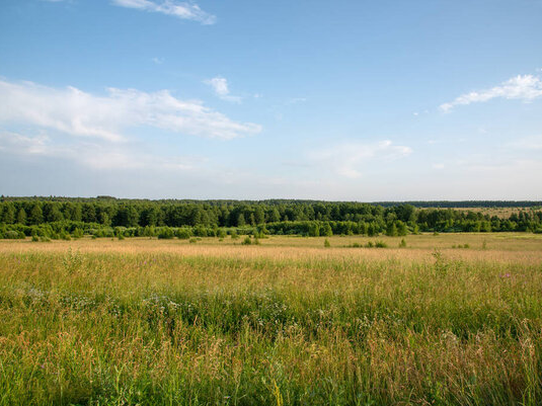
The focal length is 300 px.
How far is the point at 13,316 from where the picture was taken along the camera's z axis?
5.70 meters

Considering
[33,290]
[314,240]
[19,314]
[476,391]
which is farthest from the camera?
[314,240]

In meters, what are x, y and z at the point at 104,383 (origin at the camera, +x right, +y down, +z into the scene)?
(-1.71, 1.87, 3.09)

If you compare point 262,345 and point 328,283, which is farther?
point 328,283

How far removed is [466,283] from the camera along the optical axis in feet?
25.4

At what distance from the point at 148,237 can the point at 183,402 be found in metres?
77.3

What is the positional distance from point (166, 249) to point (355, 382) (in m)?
27.8

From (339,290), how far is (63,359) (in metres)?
5.64

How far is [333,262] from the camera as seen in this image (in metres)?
16.4

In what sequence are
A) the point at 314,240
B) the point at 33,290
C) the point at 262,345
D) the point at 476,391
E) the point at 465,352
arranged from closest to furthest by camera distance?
1. the point at 476,391
2. the point at 465,352
3. the point at 262,345
4. the point at 33,290
5. the point at 314,240

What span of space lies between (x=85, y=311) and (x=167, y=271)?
191 inches

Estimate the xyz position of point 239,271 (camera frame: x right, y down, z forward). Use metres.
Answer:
(-1.22, 2.74, 11.63)

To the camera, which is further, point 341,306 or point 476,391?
point 341,306

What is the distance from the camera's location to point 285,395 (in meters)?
2.94

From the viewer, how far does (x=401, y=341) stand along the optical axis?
15.2 ft

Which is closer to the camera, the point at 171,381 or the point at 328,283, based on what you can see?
the point at 171,381

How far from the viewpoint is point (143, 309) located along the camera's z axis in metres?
6.31

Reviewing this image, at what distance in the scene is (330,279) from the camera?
29.4 feet

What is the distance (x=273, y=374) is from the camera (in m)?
3.00

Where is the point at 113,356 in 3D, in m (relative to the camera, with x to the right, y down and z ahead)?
(-2.10, 2.07, 3.99)

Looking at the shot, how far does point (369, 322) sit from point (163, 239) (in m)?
68.0

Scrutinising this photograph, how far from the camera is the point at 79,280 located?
28.6 feet

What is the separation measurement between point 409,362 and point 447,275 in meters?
7.29
